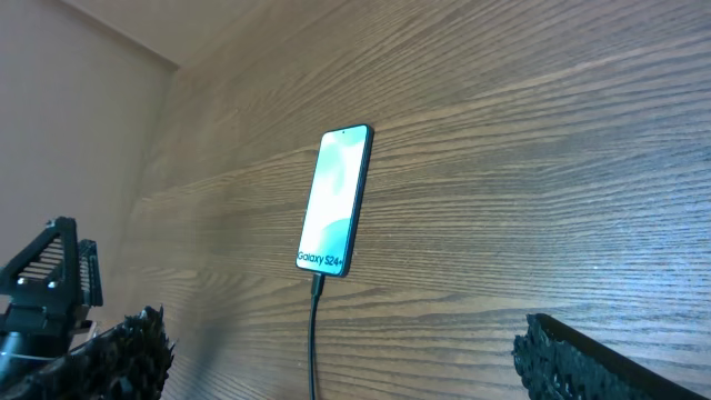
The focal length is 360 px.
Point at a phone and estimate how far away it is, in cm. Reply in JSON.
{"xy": [324, 253], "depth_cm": 36.5}
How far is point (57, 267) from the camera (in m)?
0.329
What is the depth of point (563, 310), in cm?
21.8
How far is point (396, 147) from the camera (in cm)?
35.0
